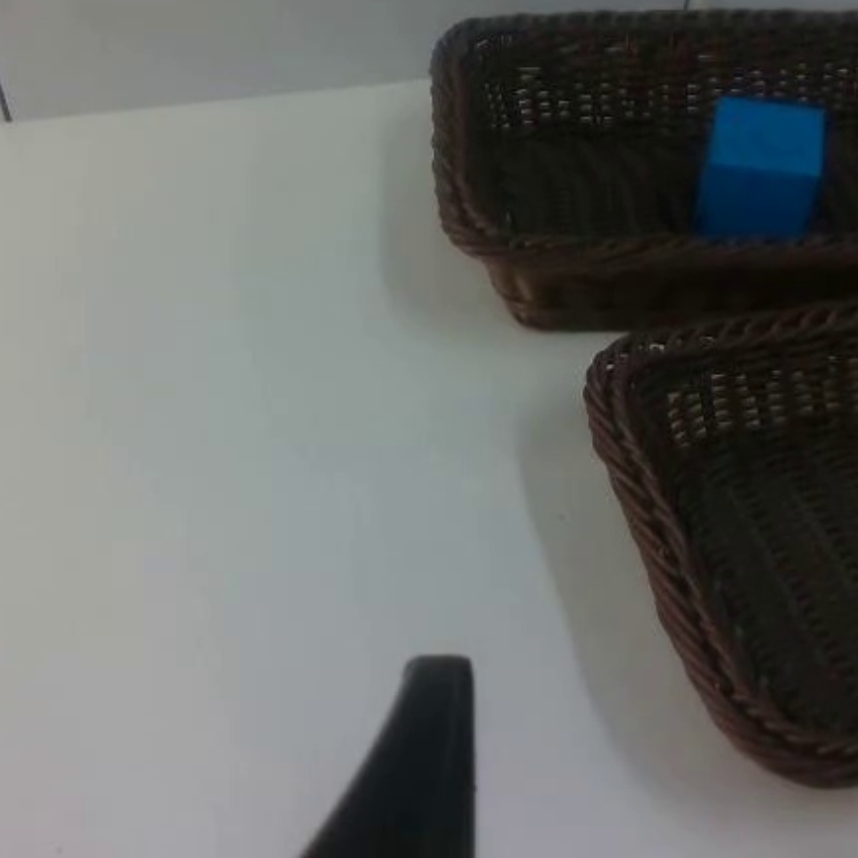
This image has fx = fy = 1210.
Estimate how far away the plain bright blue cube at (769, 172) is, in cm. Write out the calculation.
Physical size ≈ 5.0 cm
Endpoints: (704, 165), (818, 178)
Size in pixels = √((818 - 704)² + (178 - 165)²) = 115 px
Depth = focal length × physical size / size in pixels = 1210 × 5.0 / 115 = 52.6 cm
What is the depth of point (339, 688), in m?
0.450
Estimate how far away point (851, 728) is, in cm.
42.5
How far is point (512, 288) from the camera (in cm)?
55.8
